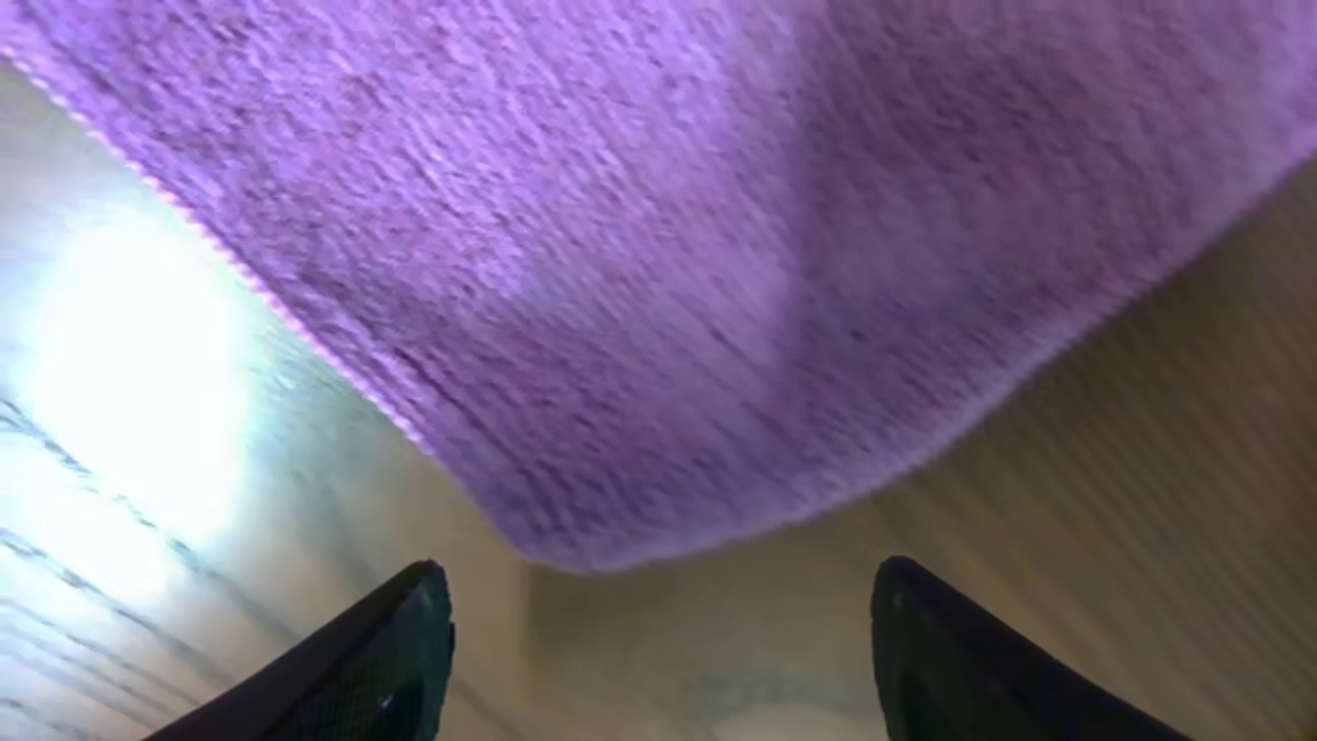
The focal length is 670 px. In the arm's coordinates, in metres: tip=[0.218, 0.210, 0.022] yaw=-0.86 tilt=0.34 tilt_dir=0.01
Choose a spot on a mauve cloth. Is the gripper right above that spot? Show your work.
Mauve cloth: at (688, 243)
Going straight down, the gripper lands at: (612, 518)
Error right in the image ~ 0.014 m
Error up in the image ~ 0.051 m
Image right, in the arm's axes = (cos(yaw), sin(yaw)) = (cos(-0.86), sin(-0.86)) = (0.652, -0.758)
Image up, in the arm's axes = (-sin(yaw), cos(yaw)) = (0.758, 0.652)
Move = error right * image right + error up * image up = 0.014 * (0.652, -0.758) + 0.051 * (0.758, 0.652) = (0.048, 0.023) m
New position = tip + move = (0.218, 0.210) + (0.048, 0.023) = (0.266, 0.233) m
Length of the move = sqrt(0.048**2 + 0.023**2) = 0.053 m
Lined up (within 0.02 m)? 0.053 >= 0.02, so no
